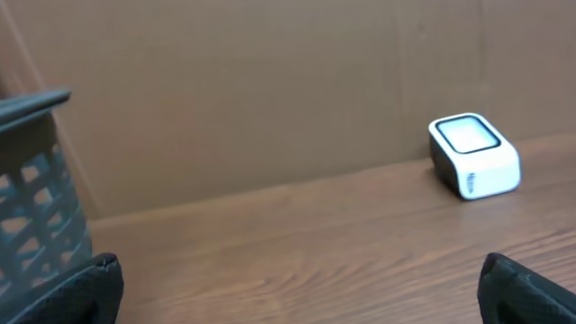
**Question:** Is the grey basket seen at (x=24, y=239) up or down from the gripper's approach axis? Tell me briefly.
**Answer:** Move down.

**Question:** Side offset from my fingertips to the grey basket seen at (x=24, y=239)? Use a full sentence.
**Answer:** The side offset from the fingertips to the grey basket seen at (x=24, y=239) works out to 6.9 inches left.

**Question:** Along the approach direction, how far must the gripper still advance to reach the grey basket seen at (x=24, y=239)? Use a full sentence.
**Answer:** Projected onto the approach axis, the distance from the fingertips to the grey basket seen at (x=24, y=239) comes to 3.9 inches.

